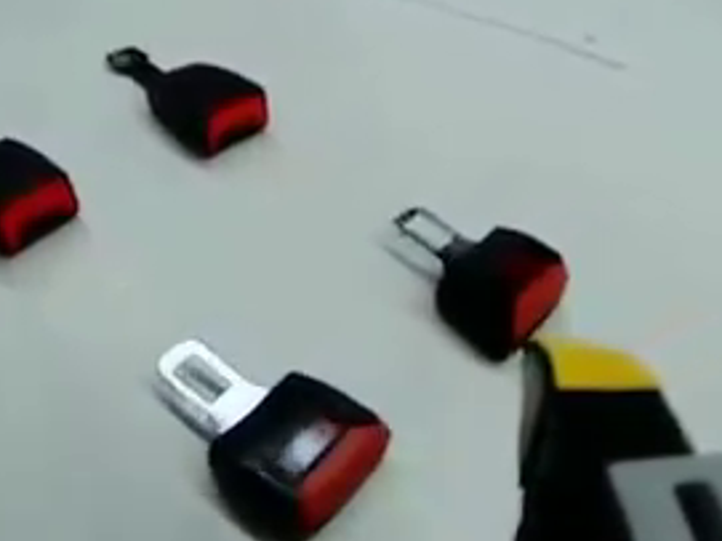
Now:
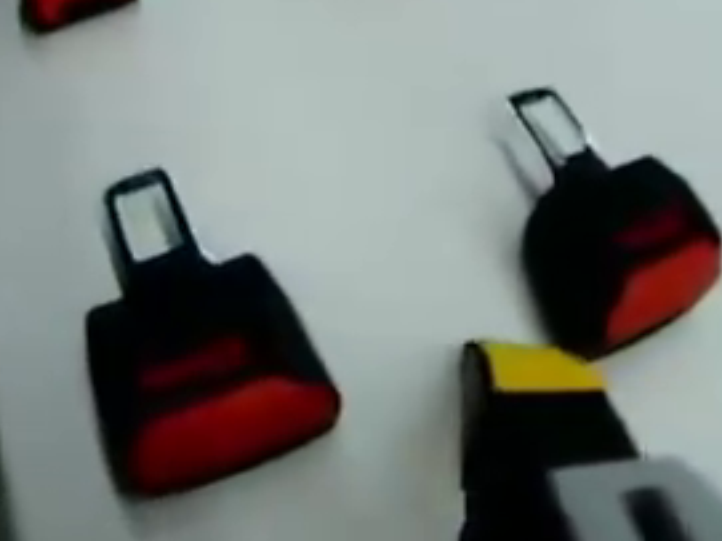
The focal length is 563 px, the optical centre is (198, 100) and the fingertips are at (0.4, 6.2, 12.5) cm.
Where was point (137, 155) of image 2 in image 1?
[148, 337]
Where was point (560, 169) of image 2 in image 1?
[444, 255]
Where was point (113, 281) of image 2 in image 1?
[184, 431]
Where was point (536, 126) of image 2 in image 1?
[417, 234]
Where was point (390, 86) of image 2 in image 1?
[302, 237]
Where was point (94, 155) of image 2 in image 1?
[106, 352]
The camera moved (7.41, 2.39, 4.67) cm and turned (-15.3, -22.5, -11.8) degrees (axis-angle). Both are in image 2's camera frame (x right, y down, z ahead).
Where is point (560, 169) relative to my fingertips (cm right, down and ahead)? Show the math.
Match in image 1: (444, 255)
Lens distortion: too large to triangulate
Depth by eye ≈ 13.1 cm
Right of the camera ≈ 10.0 cm
Down from the camera ≈ 1.9 cm
From the fingertips = (right, down, depth) - fingertips = (10.0, 1.9, 13.1) - (0.4, 6.2, 12.5) = (9.6, -4.3, 0.6) cm
If I closed now, would that point be between the fingertips? no
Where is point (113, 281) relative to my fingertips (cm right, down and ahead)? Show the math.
Match in image 1: (184, 431)
Lens distortion: large, but it has little effect on this depth
Without the rotation = (184, 431) rotated by (15.3, 22.5, 11.8) degrees = (353, 275)
Disparity in x = 353 - 113 = 240 px
Pixels from centre = 353 - 198 = 155 px
Depth = (focal length · move right - pixels from centre · move ahead) / disparity = (563 · 7.41 - 155 · 4.67) / 240 = (4171.83 - 723.85) / 240 = 3447.98 / 240 = 14.4 cm
Right of the camera ≈ -2.3 cm
Down from the camera ≈ 4.8 cm
From the fingertips = (right, down, depth) - fingertips = (-2.3, 4.8, 14.4) - (0.4, 6.2, 12.5) = (-2.7, -1.4, 1.9) cm
If I closed now, would that point be between the fingertips? no
